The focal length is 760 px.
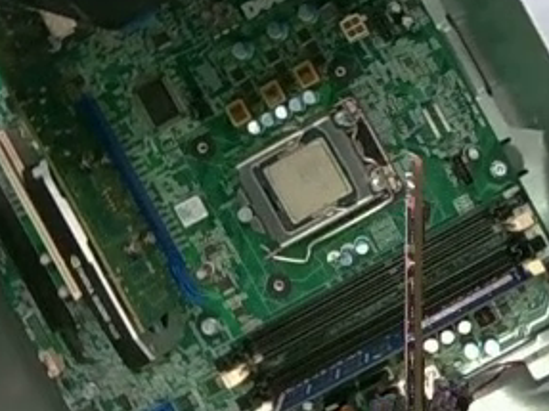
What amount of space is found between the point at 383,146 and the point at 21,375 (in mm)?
199

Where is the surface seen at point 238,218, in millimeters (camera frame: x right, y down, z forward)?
(-17, 6, 369)

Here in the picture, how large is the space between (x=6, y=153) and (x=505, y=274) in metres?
0.24

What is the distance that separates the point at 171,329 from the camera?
0.34 m

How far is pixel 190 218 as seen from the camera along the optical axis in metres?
0.37

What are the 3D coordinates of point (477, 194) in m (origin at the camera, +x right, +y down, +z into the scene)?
(0.096, -0.005, 0.352)

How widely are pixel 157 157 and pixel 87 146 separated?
0.136ft

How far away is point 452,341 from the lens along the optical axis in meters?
0.35

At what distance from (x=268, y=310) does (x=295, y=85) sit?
0.11 m

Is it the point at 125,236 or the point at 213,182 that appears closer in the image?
the point at 125,236

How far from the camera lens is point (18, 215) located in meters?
0.38

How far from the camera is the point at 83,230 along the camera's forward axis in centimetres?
30.5

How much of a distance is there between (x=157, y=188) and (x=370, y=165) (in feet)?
0.34

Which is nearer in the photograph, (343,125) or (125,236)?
(125,236)

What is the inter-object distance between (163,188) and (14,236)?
7.4 cm

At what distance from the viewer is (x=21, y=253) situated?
38.0 cm

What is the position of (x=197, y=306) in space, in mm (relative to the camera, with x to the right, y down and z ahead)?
(-36, 48, 377)

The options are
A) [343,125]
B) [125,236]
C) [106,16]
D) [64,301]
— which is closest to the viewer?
[106,16]

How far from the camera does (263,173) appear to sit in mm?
360

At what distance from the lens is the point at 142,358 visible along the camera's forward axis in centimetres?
31.0

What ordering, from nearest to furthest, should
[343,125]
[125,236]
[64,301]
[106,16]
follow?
[106,16] < [125,236] < [343,125] < [64,301]

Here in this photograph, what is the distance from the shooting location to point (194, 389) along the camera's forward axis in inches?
15.03

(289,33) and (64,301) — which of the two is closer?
(289,33)
